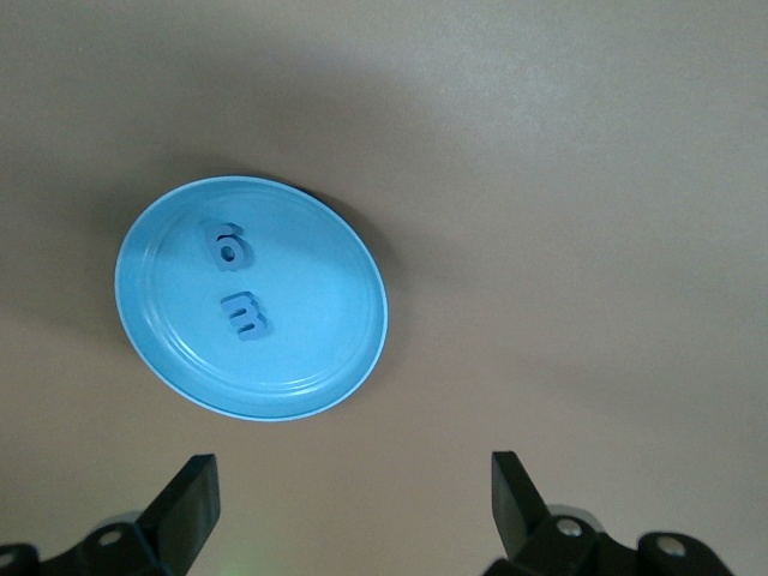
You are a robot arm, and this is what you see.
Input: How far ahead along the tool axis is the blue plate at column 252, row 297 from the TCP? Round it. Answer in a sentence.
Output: The approach depth from the fingertips to the blue plate at column 252, row 297 is about 19 centimetres.
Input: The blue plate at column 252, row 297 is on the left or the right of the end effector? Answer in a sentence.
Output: Compared with the jaws, the blue plate at column 252, row 297 is off to the left.
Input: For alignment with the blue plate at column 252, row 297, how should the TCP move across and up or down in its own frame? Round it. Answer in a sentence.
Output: Aligning the claw with the blue plate at column 252, row 297 in the gripper's frame takes 9 centimetres left and 3 centimetres up.
